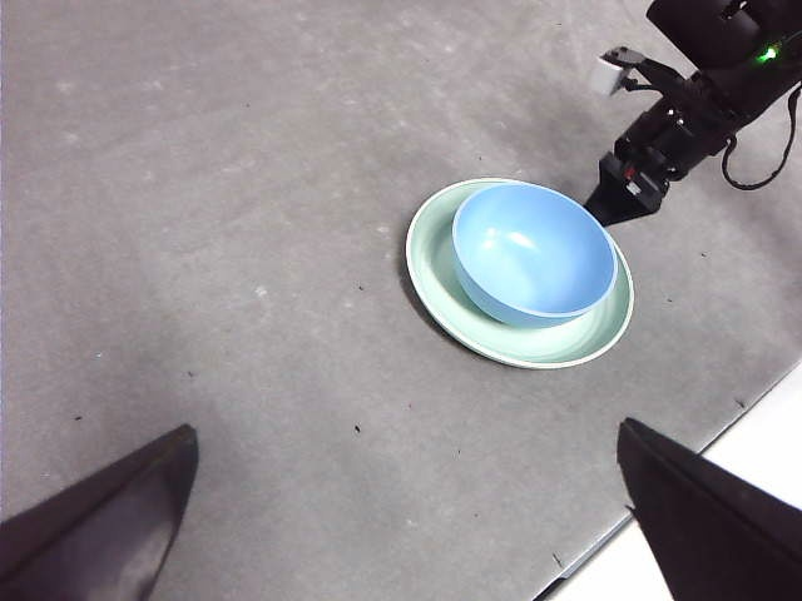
I need to line up with the blue bowl near [535, 263]. How far sideways, in cm?
Answer:
Right by 11.0 cm
Is the green plate near [567, 344] on the left or right of the gripper as seen in the photo?
Answer:
Right
Along the tool's pointing axis, how far past the tip is the green plate near [567, 344], in cm?
Answer:
32.5 cm
How much more forward travel do the fingers need to be level with the blue bowl near [535, 263], in cm?
Answer:
38.0 cm
